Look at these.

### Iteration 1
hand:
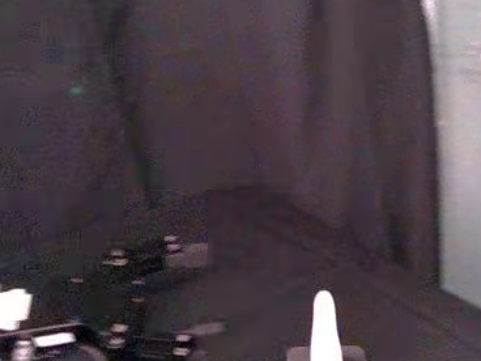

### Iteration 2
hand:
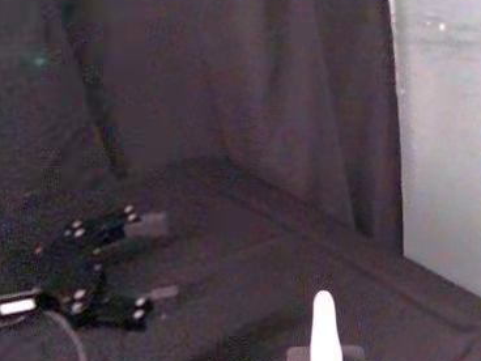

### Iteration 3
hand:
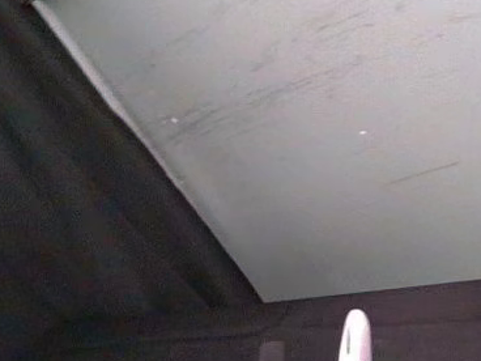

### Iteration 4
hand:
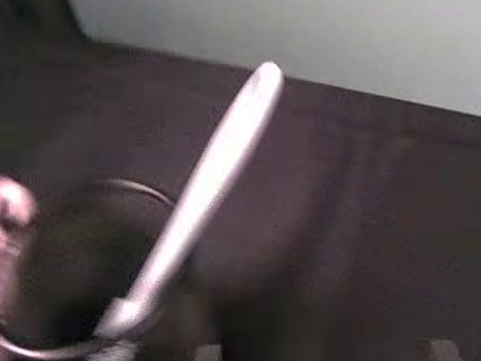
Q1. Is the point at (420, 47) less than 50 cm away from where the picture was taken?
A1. nope

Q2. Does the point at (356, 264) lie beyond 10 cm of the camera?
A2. yep

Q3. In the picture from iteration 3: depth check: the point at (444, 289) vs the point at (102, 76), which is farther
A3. For the point at (444, 289) versus the point at (102, 76), the deeper object is the point at (102, 76).

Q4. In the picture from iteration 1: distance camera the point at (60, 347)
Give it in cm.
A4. The z-distance from the camera to the point at (60, 347) is 37.6 cm.

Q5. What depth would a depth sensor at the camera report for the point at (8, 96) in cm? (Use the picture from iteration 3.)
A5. Relative to the camera, the point at (8, 96) sits at a depth of 91.6 cm.

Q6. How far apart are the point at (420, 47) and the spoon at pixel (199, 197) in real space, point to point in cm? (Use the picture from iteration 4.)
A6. Straight-line distance, the point at (420, 47) to the spoon at pixel (199, 197): 61.4 cm.

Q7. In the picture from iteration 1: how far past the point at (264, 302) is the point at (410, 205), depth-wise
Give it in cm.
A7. The front-to-back separation from the point at (264, 302) back to the point at (410, 205) is 32.4 cm.

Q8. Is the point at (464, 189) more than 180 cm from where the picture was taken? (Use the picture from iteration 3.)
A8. nope

